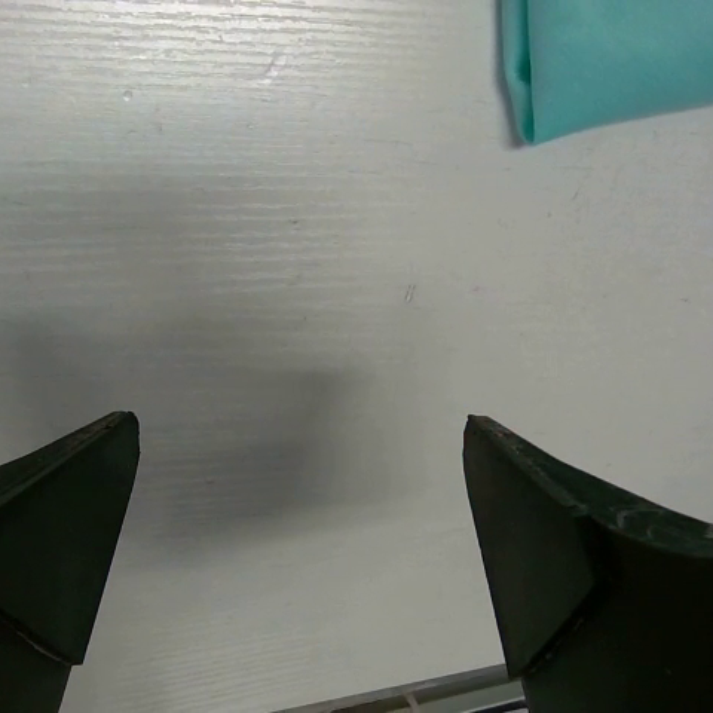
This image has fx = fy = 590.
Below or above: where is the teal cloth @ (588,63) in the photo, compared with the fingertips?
above
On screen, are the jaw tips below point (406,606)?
no
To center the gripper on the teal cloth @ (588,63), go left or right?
right
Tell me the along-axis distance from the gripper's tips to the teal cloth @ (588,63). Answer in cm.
10.3
